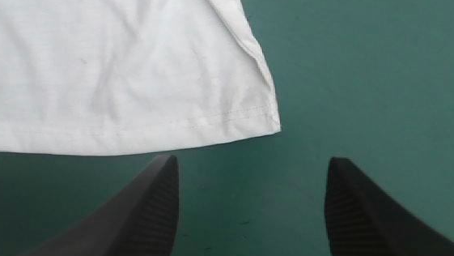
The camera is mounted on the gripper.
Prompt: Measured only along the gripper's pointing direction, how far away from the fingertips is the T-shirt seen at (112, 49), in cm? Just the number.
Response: 18.0

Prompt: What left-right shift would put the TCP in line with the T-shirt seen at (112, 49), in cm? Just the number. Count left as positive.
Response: 10.1

